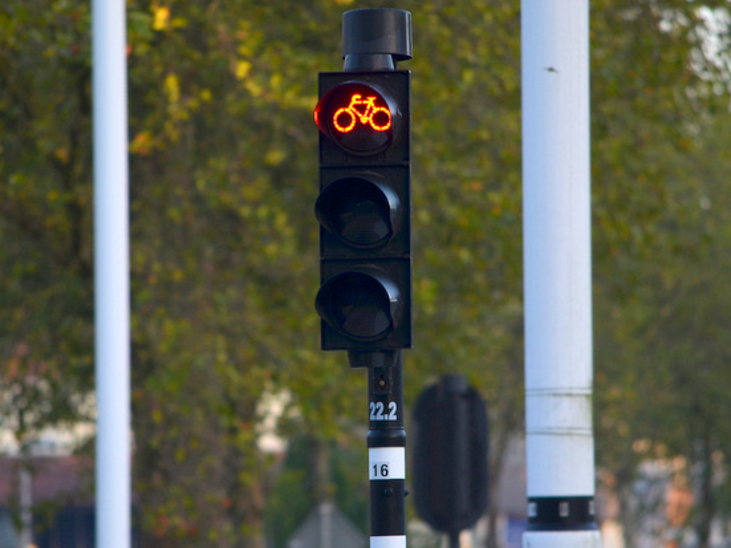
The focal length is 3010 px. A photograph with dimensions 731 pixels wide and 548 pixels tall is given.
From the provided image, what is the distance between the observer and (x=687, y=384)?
189ft

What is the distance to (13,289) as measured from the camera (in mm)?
29578

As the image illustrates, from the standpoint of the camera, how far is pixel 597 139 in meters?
28.8

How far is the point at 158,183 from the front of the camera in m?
27.6

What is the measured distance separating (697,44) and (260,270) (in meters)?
4.88

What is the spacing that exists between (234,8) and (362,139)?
1532 centimetres

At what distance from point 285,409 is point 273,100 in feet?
21.0

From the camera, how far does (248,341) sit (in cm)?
2821

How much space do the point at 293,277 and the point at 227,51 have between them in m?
4.87

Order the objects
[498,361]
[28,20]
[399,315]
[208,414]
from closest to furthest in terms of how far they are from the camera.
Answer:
[399,315]
[28,20]
[208,414]
[498,361]

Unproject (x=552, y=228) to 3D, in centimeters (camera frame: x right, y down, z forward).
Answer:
(70, -17, 1127)

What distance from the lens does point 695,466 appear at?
62345 mm

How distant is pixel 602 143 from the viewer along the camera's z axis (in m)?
28.7

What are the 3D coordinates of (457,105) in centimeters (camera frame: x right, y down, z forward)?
(86, -158, 2829)

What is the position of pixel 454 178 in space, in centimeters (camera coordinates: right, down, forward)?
(85, -91, 2871)

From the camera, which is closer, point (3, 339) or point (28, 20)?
point (28, 20)

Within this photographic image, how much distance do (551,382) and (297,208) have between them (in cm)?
1899

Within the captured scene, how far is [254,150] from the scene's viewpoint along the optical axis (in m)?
28.5

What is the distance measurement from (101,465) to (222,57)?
997 centimetres

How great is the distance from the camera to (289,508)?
75.8 m

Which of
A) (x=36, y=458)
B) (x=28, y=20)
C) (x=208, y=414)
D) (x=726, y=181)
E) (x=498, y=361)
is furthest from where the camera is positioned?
(x=498, y=361)

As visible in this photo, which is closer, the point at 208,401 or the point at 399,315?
the point at 399,315

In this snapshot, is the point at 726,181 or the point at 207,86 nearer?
the point at 207,86
